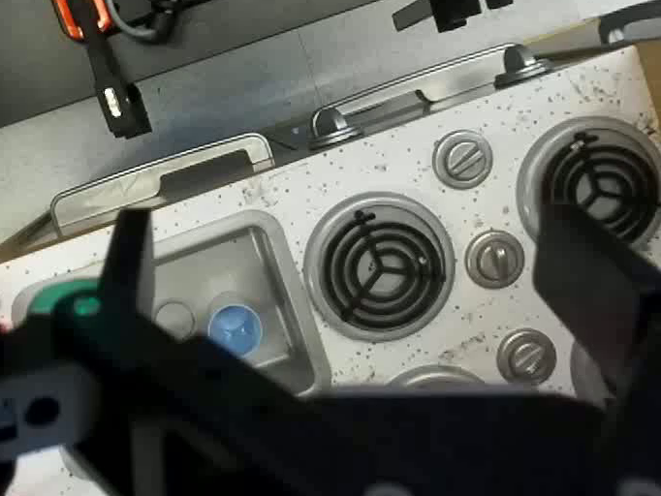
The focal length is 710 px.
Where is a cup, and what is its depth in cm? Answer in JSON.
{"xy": [235, 328], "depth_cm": 69.6}
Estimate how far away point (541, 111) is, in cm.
62.3
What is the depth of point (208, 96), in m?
1.18
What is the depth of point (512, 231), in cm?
62.8
